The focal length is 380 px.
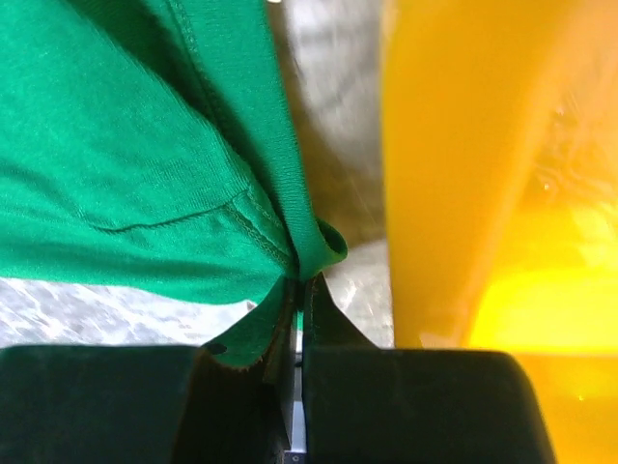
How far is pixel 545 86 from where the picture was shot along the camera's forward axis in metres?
0.088

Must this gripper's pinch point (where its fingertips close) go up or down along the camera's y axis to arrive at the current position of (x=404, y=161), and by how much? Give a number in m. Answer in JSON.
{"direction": "up", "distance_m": 0.039}

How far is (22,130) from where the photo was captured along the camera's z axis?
0.358 feet

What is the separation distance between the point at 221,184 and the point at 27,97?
5.5cm

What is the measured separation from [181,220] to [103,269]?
54 millimetres

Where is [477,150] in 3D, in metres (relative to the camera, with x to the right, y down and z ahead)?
(0.045, -0.022, 0.105)

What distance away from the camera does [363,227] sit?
0.461 feet

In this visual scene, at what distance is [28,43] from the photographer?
0.088 metres

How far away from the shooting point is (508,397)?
3.1 cm

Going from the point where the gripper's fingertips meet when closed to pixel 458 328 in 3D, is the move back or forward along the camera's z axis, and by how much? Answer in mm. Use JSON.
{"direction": "forward", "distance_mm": 49}

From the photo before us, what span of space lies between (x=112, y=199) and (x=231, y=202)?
0.137 ft

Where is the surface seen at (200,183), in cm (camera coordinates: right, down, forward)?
(-3.6, -1.5, 11.8)

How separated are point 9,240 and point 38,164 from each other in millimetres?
53

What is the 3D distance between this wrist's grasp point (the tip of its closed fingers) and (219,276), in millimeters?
36

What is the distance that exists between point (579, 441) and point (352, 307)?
0.492 ft

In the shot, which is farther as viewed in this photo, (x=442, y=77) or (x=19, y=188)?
(x=19, y=188)

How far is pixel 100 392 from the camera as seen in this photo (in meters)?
0.031

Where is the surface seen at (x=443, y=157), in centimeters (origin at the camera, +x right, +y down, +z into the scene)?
(3.7, -2.1, 10.9)

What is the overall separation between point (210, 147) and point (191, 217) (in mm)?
31

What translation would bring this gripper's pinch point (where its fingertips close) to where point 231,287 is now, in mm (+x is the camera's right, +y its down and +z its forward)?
(-31, 6, 14)

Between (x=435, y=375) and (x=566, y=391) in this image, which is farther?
(x=566, y=391)

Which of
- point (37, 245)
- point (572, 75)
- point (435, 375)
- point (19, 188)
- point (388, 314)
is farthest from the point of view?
point (388, 314)

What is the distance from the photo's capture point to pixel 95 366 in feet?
0.107

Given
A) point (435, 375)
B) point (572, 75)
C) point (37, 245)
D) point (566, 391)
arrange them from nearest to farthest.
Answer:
point (435, 375) < point (572, 75) < point (37, 245) < point (566, 391)

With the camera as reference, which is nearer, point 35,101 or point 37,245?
point 35,101

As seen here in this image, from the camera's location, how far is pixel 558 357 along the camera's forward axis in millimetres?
215

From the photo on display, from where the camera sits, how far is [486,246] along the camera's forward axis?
140 mm
